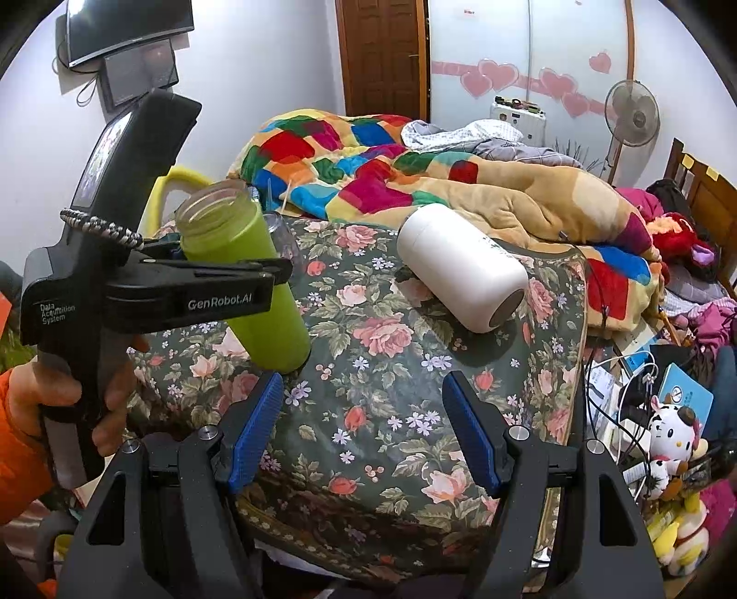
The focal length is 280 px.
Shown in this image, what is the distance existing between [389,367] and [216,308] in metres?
0.186

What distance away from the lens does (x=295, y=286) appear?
1.151ft

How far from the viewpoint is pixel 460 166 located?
68.3cm

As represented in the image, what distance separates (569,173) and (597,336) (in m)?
0.369

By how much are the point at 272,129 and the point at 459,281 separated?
0.899 meters

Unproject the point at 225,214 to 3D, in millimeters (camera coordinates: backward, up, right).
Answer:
(-152, 55, -80)

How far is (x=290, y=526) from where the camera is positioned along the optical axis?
29.7 cm

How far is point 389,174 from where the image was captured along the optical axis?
69.9 cm

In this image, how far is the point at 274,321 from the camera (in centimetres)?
22.1

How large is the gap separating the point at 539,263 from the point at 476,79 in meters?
1.897

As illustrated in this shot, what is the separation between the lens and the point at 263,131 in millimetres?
838

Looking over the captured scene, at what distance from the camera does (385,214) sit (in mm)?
569

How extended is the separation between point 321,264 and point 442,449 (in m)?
0.267

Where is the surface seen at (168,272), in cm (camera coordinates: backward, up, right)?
(-10.0, 1.4, -8.0)

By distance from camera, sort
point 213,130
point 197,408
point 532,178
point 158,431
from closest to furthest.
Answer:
1. point 197,408
2. point 158,431
3. point 532,178
4. point 213,130

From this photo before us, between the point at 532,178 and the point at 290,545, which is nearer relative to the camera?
the point at 290,545

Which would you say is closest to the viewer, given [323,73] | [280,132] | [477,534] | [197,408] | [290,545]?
[477,534]

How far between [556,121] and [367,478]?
2242 millimetres

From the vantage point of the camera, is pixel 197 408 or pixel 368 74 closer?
pixel 197 408

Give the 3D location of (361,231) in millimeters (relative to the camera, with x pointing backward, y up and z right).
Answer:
(-408, 106, 3)

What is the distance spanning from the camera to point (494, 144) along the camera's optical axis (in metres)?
0.666

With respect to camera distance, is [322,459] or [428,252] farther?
[428,252]

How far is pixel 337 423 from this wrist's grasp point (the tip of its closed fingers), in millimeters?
131

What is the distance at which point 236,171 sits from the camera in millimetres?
859

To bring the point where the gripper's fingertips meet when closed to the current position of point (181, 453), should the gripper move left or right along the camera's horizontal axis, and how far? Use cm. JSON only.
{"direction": "left", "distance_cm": 5.2}

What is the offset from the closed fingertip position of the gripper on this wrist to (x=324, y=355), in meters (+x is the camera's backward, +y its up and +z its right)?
(-0.155, -0.015, -0.036)

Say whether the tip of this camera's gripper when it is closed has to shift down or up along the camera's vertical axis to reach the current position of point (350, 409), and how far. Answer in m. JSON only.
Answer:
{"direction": "down", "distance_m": 0.058}
